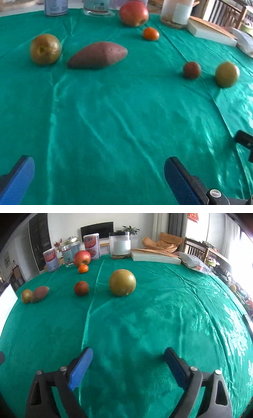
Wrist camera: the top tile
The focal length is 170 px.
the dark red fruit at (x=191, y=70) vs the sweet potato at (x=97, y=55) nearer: the sweet potato
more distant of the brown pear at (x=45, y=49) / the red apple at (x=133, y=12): the red apple
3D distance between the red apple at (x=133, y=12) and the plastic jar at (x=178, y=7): 0.15 m
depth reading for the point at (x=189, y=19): 0.46 m
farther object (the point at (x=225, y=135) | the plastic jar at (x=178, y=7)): the plastic jar at (x=178, y=7)
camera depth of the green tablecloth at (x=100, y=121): 0.18 m
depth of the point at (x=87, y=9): 0.38 m
